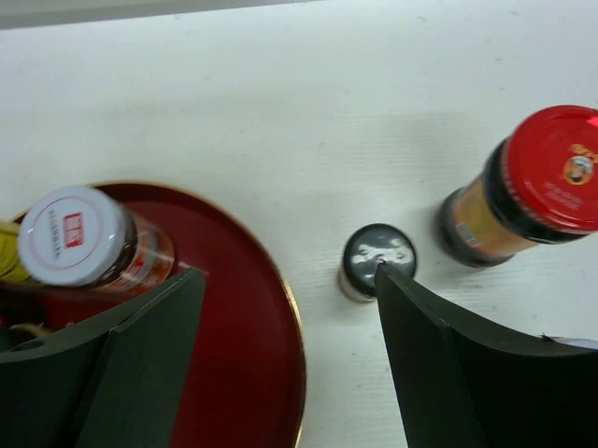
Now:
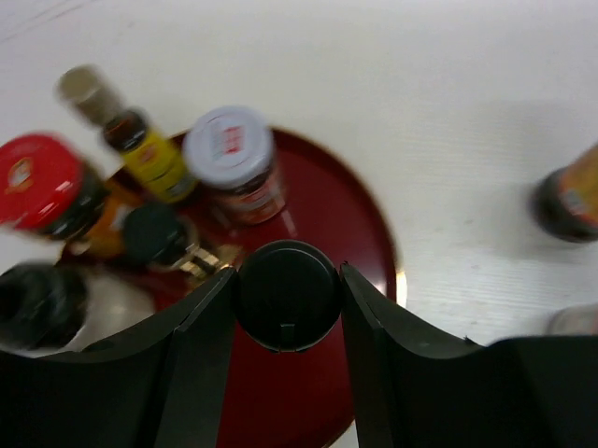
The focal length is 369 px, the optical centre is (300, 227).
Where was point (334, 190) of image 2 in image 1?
[226, 242]
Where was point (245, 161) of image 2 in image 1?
[91, 255]
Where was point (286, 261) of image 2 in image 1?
moved
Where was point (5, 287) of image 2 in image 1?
out of view
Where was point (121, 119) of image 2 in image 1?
out of view
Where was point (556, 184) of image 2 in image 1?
[451, 214]
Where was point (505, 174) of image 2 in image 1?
[407, 197]
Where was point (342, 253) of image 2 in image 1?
[242, 313]
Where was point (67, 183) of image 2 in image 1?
out of view
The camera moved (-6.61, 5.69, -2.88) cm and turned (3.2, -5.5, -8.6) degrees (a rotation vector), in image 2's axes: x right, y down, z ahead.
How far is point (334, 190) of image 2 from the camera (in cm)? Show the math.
Same point in image 1: (226, 242)
Lens distortion: small
Without the rotation = (226, 242) rotated by (-3.2, 5.5, 8.6) degrees = (259, 254)
Parallax in x = 259 - 334 = -75 px
Pixels from centre = 259 - 300 = -41 px
Depth = (focal length * move right - pixels from centre * move ahead) / parallax = (369 * (-6.61) - (-41) * (-2.88)) / (-75) = (-2439.09 - 118.08) / (-75) = -2557.17 / (-75) = 34.1 cm
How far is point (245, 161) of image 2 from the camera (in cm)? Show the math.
Same point in image 1: (91, 255)
Lens distortion: small
Without the rotation = (91, 255) rotated by (-3.2, 5.5, 8.6) degrees = (132, 246)
Parallax in x = 132 - 245 = -113 px
Pixels from centre = 132 - 300 = -168 px
Depth = (focal length * move right - pixels from centre * move ahead) / parallax = (369 * (-6.61) - (-168) * (-2.88)) / (-113) = (-2439.09 - 483.84) / (-113) = -2922.93 / (-113) = 25.9 cm
